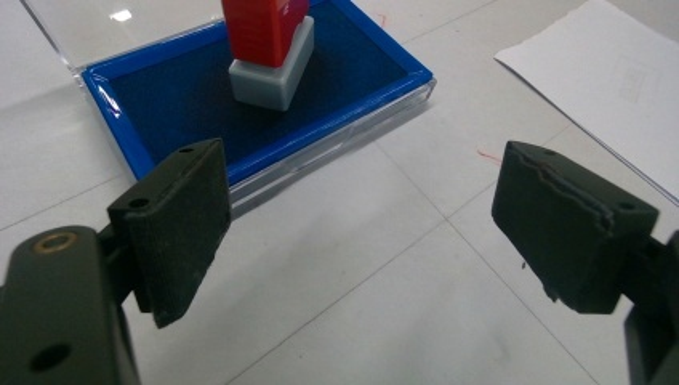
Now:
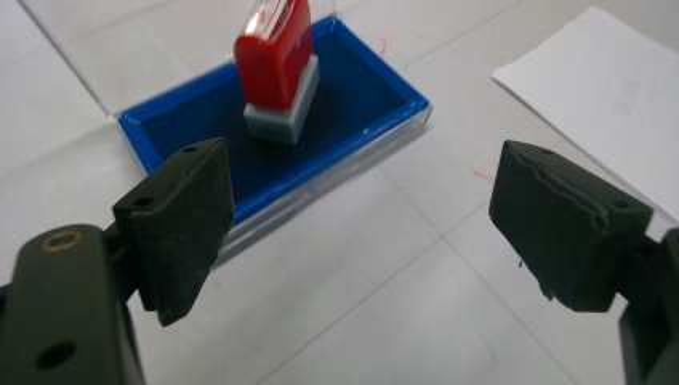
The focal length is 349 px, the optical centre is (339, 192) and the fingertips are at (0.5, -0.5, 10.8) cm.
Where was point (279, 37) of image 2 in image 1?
out of view
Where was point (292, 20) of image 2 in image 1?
out of view
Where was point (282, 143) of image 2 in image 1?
[271, 108]
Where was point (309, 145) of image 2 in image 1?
[301, 112]
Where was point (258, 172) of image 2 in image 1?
[243, 139]
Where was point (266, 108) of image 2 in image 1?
[255, 66]
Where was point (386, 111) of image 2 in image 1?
[386, 82]
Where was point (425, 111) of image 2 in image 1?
[427, 85]
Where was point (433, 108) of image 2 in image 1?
[436, 83]
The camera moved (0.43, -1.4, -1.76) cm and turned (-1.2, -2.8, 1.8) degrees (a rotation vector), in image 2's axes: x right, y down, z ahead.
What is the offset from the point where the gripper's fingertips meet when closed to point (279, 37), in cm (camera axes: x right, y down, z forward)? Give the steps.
In image 1: out of view, so can't triangulate
Estimated depth ≈ 12.6 cm
Right of the camera = (x − centre x) × depth / focal length = (279 − 339) × 12.6 / 349 = -2.2 cm
Down from the camera = (y − centre y) × depth / focal length = (37 − 192) × 12.6 / 349 = -5.6 cm
From the fingertips = (right, down, depth) − fingertips = (-2.2, -5.6, 12.6) − (0.5, -0.5, 10.8) = (-2.7, -5.1, 1.8) cm
Between the fingers? no
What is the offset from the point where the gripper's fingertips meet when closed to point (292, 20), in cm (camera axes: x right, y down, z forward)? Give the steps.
In image 1: out of view, so can't triangulate
Estimated depth ≈ 13.2 cm
Right of the camera = (x − centre x) × depth / focal length = (292 − 339) × 13.2 / 349 = -1.8 cm
Down from the camera = (y − centre y) × depth / focal length = (20 − 192) × 13.2 / 349 = -6.5 cm
From the fingertips = (right, down, depth) − fingertips = (-1.8, -6.5, 13.2) − (0.5, -0.5, 10.8) = (-2.3, -6.0, 2.4) cm
Between the fingers? no
